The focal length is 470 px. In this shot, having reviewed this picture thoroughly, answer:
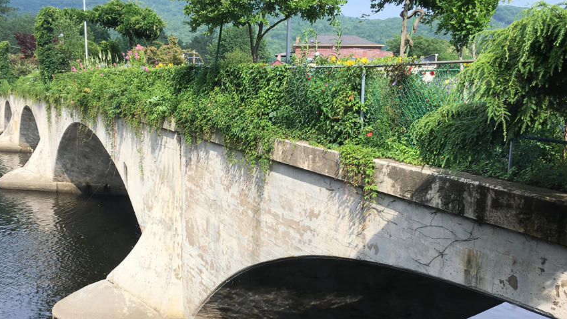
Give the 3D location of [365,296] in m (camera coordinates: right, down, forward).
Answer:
(1.46, 2.43, 8.42)

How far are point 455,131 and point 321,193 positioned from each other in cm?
215

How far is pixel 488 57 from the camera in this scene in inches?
113

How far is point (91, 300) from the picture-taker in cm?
988

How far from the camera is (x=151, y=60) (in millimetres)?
21940

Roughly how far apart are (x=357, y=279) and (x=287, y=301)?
1.83 meters

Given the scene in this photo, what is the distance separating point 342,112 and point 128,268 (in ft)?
23.5

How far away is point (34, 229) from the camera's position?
15796mm

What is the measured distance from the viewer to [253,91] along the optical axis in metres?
6.92

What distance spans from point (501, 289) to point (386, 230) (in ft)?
3.88

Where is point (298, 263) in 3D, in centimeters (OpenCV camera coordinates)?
(23, 159, 720)

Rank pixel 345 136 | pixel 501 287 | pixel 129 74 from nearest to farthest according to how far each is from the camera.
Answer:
pixel 501 287 < pixel 345 136 < pixel 129 74

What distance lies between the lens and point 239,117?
6.79m

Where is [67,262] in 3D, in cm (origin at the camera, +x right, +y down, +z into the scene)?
(-633, 301, 1344)

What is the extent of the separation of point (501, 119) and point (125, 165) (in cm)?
1104

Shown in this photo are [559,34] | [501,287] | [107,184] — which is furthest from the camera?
[107,184]

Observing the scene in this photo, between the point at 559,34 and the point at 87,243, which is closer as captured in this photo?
the point at 559,34

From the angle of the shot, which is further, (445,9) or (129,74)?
(129,74)

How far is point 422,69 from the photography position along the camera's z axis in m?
4.74

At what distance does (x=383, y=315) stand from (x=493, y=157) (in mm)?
5885

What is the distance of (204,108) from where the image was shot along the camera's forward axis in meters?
7.84

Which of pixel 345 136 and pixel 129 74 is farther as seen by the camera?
pixel 129 74

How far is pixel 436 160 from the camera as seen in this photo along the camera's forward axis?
4.16 m
